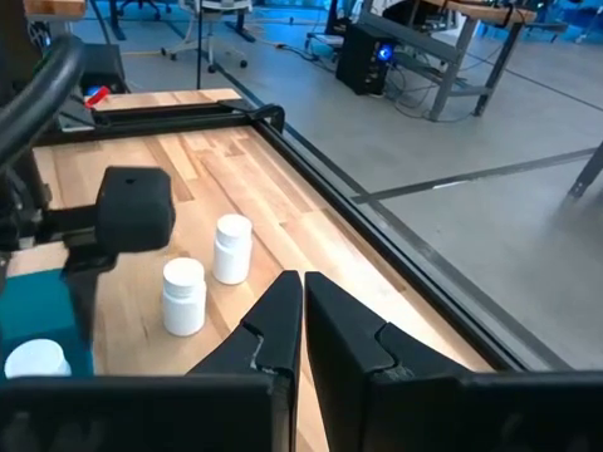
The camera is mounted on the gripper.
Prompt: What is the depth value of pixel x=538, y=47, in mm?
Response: approximately 5989mm

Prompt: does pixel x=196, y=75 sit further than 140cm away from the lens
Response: yes

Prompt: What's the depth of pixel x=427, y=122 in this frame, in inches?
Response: approximately 132.6in

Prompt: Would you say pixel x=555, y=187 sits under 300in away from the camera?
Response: yes

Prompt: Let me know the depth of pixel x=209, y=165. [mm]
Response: approximately 642mm

